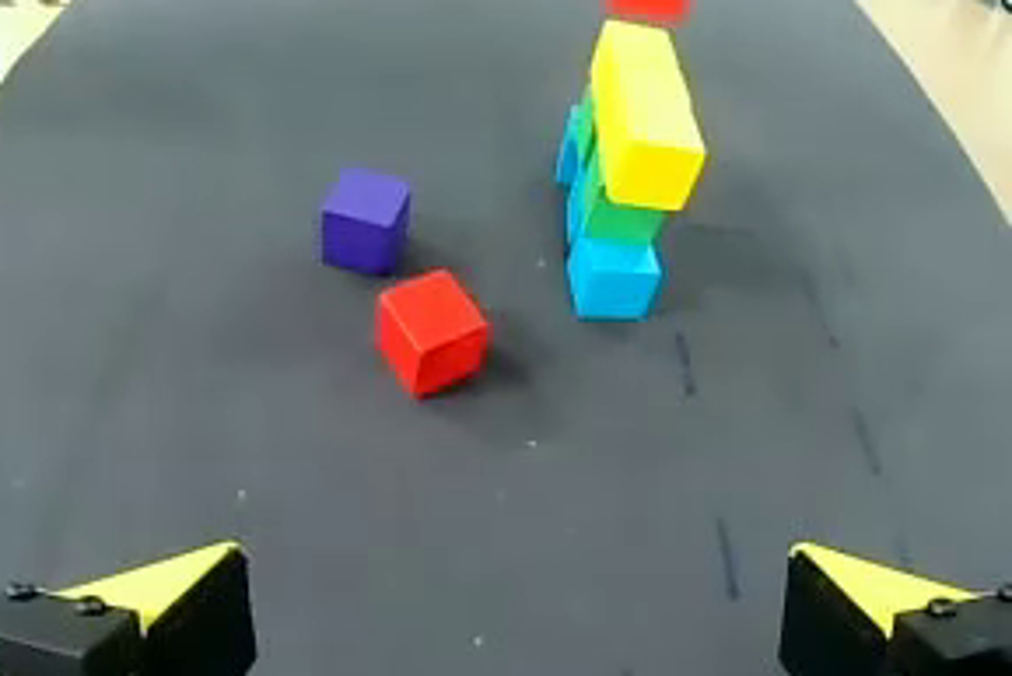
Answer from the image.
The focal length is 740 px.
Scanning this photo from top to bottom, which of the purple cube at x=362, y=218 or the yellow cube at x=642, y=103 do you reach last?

the purple cube

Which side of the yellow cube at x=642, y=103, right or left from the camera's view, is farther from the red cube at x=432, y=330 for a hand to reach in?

right

